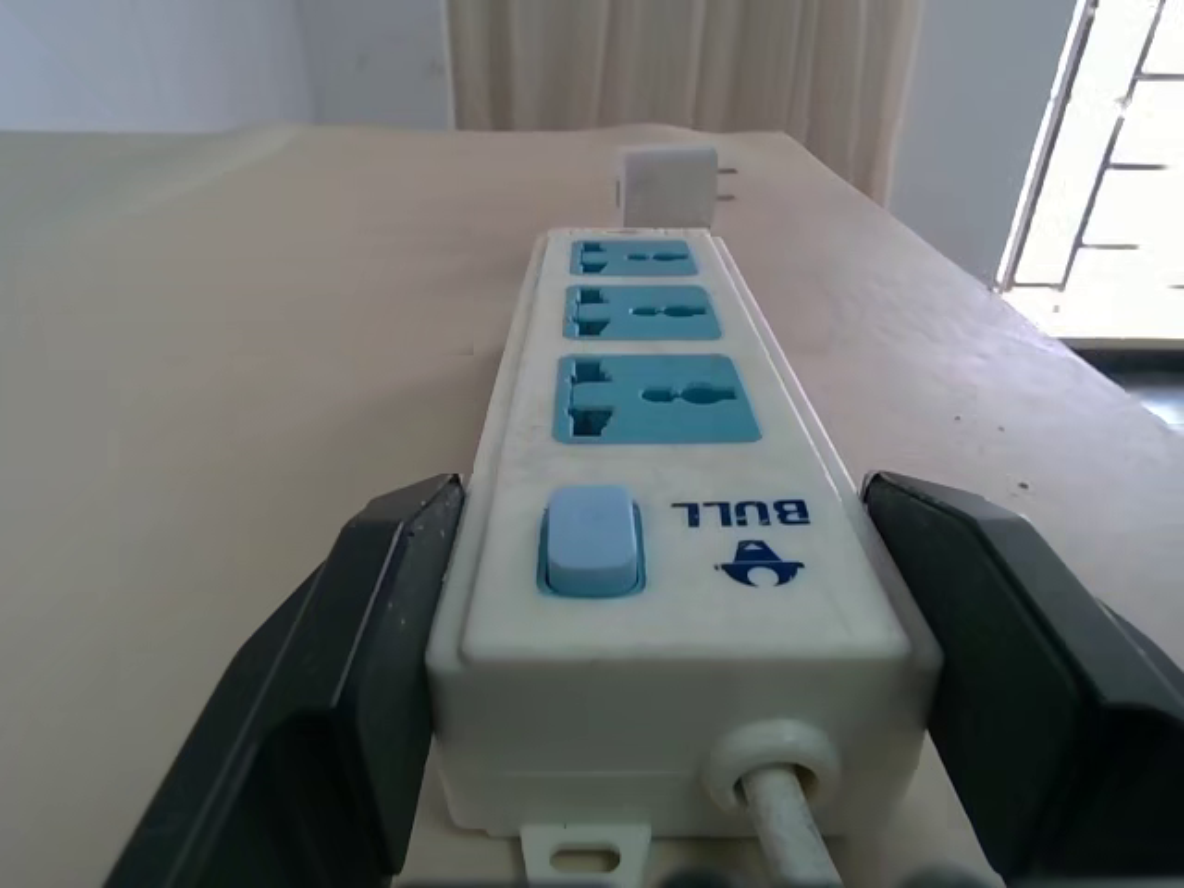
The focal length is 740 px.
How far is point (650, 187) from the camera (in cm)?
29.2
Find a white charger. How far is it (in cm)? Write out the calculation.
Location: (666, 185)
Edge pixels: (618, 186), (716, 186)
Apparent size = 716 - 618 = 98 px
Actual size: about 4.0 cm
Distance = focal length * actual size / apparent size = 740 * 4.0 / 98 = 30.2 cm
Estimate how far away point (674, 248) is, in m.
0.203
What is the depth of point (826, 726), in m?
0.081
